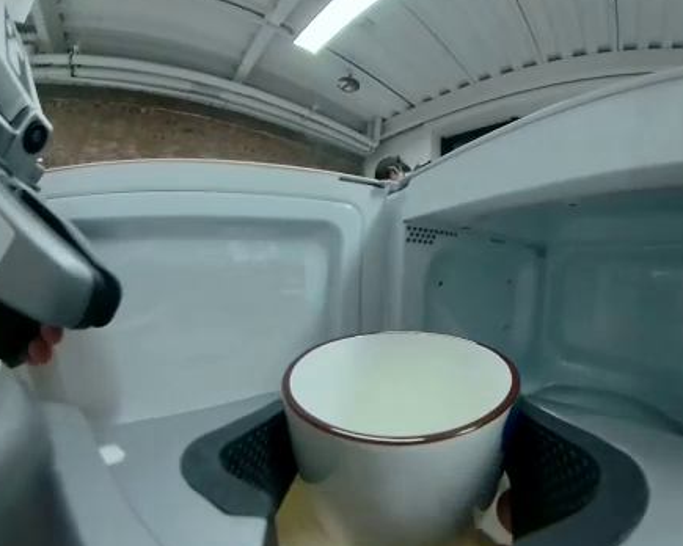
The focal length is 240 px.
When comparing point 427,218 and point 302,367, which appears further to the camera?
point 427,218

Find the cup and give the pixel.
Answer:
(398,438)

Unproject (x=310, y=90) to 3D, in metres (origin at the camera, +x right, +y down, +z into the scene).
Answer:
(-0.447, -2.018, 2.376)

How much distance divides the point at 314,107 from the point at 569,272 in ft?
9.95

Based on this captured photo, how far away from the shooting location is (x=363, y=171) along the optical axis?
340.1 centimetres

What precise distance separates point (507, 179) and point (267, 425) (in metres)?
0.14

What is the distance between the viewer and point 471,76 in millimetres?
1793

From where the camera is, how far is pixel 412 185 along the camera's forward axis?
6.80 inches

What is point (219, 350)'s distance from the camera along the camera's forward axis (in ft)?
0.56

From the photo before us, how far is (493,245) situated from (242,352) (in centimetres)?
26.6

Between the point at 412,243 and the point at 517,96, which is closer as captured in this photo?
the point at 412,243

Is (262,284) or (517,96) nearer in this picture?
(262,284)

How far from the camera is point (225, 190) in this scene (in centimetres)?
15.9

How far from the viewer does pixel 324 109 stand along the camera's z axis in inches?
107.53

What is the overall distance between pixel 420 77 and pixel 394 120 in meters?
0.80

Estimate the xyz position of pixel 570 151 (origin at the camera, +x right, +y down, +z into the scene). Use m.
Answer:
(0.085, -0.051, 0.060)

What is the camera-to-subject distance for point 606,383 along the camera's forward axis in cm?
14.4

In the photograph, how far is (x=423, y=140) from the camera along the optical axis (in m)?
2.56
